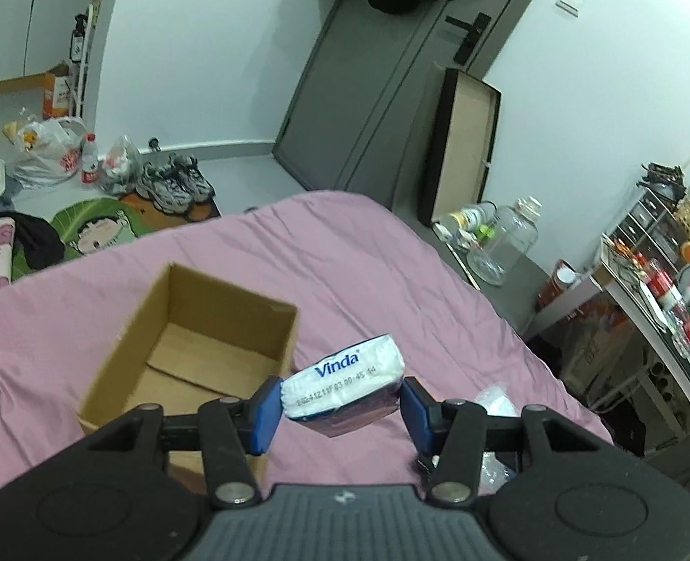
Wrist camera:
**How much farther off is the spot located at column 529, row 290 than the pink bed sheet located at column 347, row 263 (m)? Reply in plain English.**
0.299 m.

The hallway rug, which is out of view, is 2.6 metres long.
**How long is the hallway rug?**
2.6 metres

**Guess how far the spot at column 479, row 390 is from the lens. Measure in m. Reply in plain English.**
It's 0.520 m away.

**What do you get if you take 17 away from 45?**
28

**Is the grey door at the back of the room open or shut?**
The grey door is shut.

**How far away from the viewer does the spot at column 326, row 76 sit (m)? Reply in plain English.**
Somewhere near 1.421 m.

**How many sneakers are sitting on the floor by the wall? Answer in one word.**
Two

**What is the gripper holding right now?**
a Vinda tissue pack

